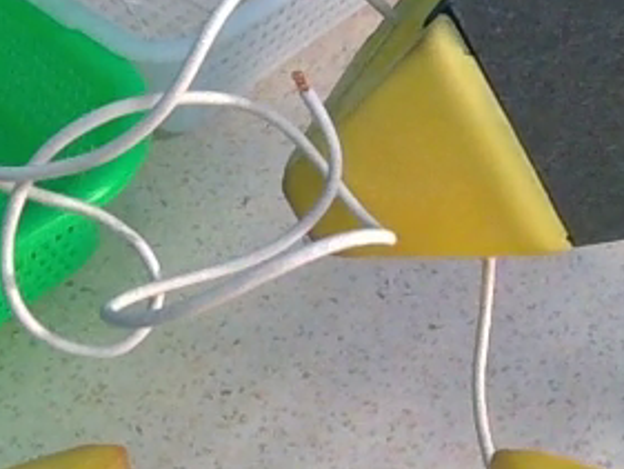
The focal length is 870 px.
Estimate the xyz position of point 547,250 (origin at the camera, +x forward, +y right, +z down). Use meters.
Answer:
(0.114, 0.031, 0.002)

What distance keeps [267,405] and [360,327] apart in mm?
65

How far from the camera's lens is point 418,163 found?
115mm

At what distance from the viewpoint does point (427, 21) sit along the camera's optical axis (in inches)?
4.33

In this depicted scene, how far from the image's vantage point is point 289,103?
0.546 metres

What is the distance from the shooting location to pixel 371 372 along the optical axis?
436 millimetres

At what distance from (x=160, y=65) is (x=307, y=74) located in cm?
16.0

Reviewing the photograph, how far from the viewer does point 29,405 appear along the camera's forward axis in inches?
16.37

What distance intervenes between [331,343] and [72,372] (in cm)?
13.0

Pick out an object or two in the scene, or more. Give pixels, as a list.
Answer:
- white cable (482, 358)

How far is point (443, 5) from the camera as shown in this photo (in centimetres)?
10.8

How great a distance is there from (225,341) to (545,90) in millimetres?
348

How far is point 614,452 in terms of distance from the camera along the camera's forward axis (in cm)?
41.6

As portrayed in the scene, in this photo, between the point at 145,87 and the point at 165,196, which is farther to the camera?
the point at 165,196

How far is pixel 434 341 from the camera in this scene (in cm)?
44.8

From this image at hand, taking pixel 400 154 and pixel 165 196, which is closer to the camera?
pixel 400 154

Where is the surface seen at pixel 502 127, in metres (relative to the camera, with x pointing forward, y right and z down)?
(0.110, 0.024, -0.014)

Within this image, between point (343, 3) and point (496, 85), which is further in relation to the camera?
point (343, 3)
